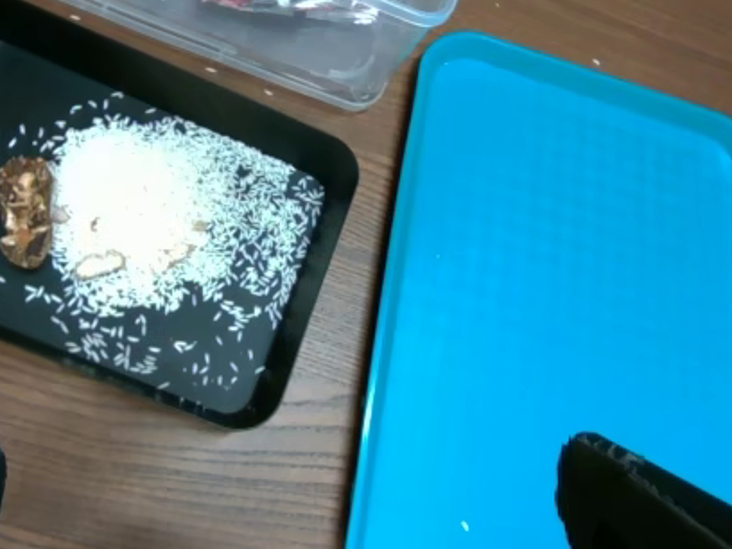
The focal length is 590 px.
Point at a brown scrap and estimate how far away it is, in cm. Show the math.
Pixel: (24, 182)
Edge pixels: (23, 158), (23, 268)
Span in pixels = 268 - 158 = 110 px
True span ≈ 6.2 cm
Distance = focal length * true span / span in pixels = 590 * 6.2 / 110 = 33.3 cm
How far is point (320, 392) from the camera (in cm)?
35.7
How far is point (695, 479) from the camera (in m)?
0.389
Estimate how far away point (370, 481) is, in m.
0.344
